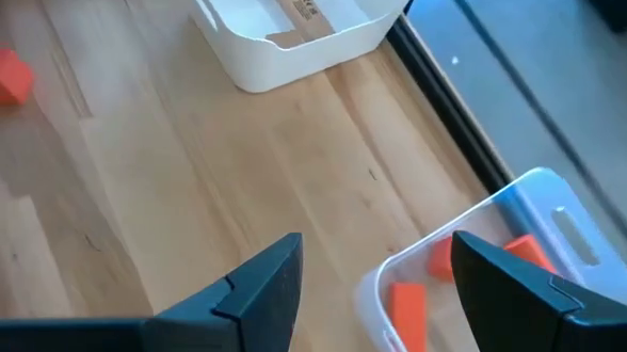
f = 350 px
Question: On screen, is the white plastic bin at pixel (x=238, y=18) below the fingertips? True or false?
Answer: False.

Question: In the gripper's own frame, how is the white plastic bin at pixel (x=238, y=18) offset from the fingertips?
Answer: 12.6 cm left, then 9.4 cm up, then 30.9 cm forward.

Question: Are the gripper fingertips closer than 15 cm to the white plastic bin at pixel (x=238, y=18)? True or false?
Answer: False.

